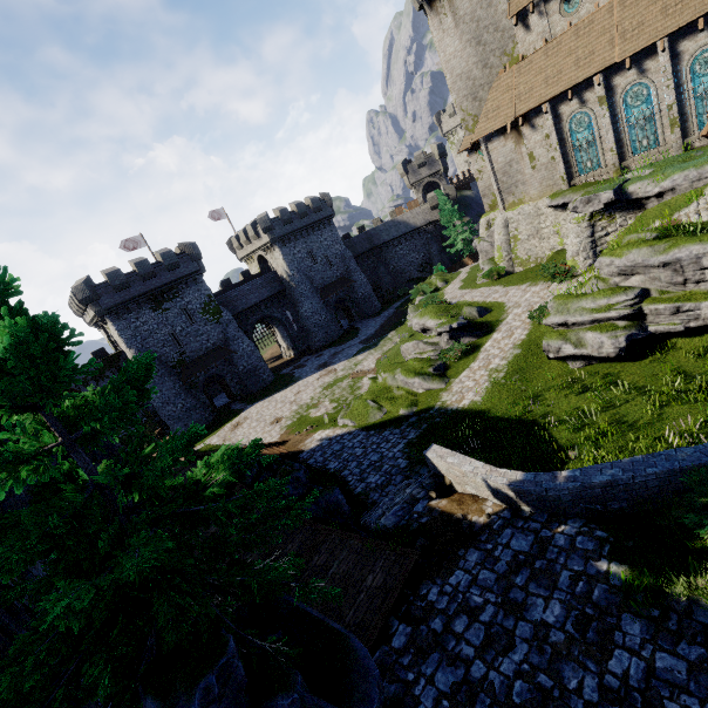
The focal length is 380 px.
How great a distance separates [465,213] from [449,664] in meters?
54.4

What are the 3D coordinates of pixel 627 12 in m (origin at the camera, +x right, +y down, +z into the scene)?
(15.06, -18.79, 20.52)

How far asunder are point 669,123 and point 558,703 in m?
27.7

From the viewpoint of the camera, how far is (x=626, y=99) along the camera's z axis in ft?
71.2

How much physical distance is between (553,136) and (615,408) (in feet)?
67.7

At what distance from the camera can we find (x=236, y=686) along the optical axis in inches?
167

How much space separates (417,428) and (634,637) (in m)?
11.4

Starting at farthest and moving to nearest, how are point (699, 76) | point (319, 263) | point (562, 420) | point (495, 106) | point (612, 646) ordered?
1. point (319, 263)
2. point (495, 106)
3. point (699, 76)
4. point (562, 420)
5. point (612, 646)

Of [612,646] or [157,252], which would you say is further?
[157,252]

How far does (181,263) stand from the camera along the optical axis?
38618 millimetres

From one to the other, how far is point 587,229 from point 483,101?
15.3 metres

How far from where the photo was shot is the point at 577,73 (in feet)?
73.7

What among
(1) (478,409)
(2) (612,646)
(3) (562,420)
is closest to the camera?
(2) (612,646)

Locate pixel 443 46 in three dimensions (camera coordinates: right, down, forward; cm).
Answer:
(703, -2410, 2947)

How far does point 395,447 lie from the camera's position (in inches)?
635

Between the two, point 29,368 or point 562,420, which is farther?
point 562,420

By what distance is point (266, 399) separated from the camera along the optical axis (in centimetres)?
3773

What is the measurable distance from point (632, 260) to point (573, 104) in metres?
15.8

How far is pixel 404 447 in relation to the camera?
15808mm

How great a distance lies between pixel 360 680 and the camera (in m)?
5.01

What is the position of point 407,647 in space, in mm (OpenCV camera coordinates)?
(950, 5222, 6607)

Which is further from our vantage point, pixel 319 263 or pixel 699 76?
pixel 319 263

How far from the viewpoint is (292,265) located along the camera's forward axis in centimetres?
4707
